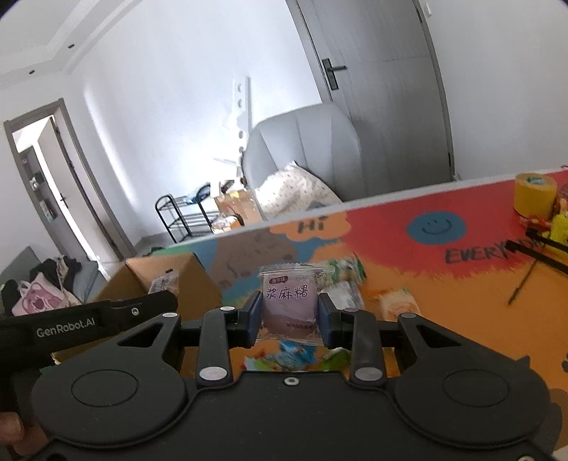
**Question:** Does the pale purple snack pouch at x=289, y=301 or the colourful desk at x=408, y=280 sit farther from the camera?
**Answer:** Probably the colourful desk.

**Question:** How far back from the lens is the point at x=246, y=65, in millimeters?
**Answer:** Estimated at 1623 millimeters.

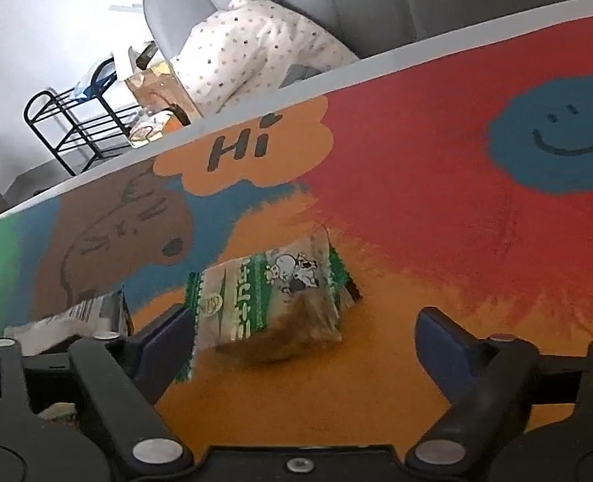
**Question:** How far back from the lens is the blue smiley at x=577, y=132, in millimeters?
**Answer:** Estimated at 206 millimeters.

